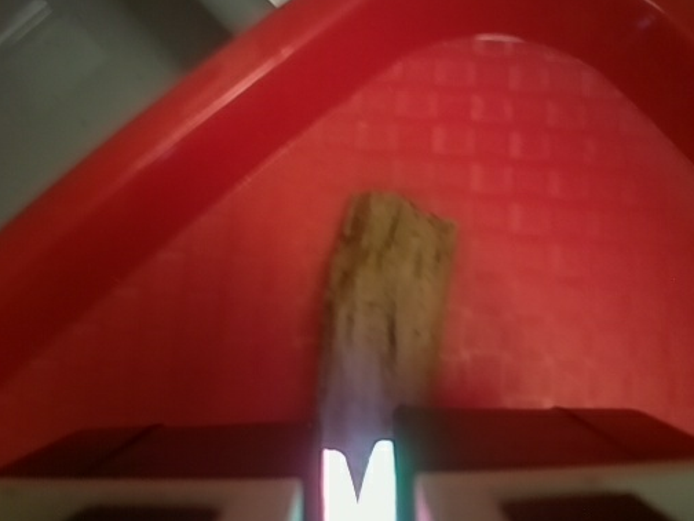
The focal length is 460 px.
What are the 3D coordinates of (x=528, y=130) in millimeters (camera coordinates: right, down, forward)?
(33, -24, 83)

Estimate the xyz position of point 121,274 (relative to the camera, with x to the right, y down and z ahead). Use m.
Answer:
(-0.040, 0.002, 0.078)

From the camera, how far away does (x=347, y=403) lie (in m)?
0.072

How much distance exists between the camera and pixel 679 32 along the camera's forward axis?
7.6 centimetres

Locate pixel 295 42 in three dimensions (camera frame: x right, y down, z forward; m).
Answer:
(-0.008, -0.035, 0.073)

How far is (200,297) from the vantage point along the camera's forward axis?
0.078 m

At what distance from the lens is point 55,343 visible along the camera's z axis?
0.077 meters

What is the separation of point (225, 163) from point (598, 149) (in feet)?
0.219

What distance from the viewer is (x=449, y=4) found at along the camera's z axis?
81 millimetres

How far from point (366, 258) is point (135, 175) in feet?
0.127

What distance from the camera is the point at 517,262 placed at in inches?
3.09

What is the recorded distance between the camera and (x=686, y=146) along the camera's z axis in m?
0.082

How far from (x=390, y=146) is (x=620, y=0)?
0.158 feet

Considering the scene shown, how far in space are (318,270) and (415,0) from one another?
0.162 feet

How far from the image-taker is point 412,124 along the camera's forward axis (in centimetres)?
8.3

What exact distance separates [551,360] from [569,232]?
0.023m

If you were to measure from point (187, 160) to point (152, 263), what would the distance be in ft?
0.065

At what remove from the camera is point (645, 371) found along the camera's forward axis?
7.6 centimetres
